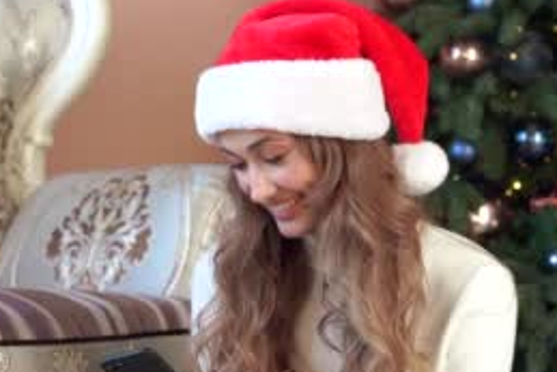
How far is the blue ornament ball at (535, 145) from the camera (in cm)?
244.3
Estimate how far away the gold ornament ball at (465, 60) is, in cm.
242.0
